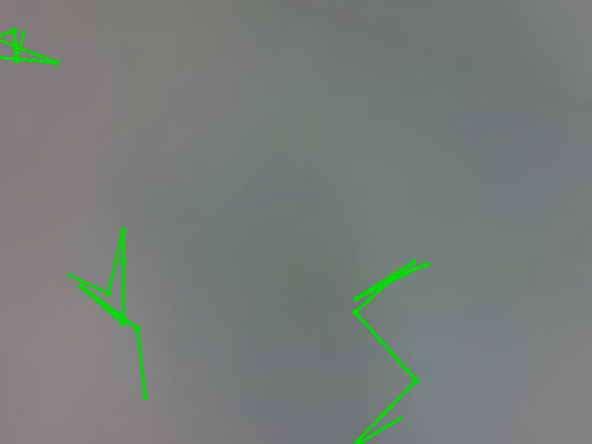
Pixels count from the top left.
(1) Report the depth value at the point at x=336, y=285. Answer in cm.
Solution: 29.7
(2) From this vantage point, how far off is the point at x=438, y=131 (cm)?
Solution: 41.5
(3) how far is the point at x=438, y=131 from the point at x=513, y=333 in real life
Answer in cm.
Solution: 13.2
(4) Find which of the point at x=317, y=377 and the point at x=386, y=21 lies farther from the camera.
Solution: point at x=386, y=21
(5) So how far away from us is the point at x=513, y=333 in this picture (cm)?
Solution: 33.4
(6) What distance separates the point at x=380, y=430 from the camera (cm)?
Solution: 26.1
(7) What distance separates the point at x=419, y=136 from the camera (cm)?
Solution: 40.2
